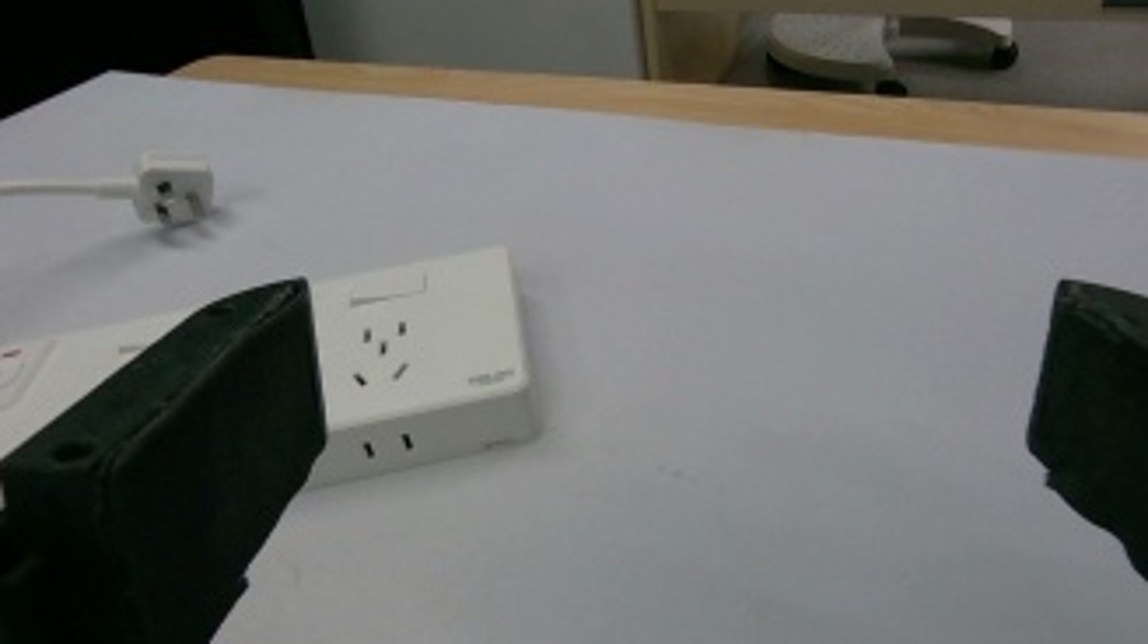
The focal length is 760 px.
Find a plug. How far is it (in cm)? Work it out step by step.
Pixel: (176, 176)
Edges: (169, 226), (178, 160)
Apparent size = sqrt((178 - 169)**2 + (226 - 160)**2) = 67 px
True size ~ 3.6 cm
Depth = focal length * true size / apparent size = 760 * 3.6 / 67 = 40.8 cm
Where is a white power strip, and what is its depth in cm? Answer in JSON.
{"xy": [421, 358], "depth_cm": 25.9}
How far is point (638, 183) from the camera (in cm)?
38.8
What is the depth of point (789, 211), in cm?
35.1
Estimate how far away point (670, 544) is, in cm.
21.7
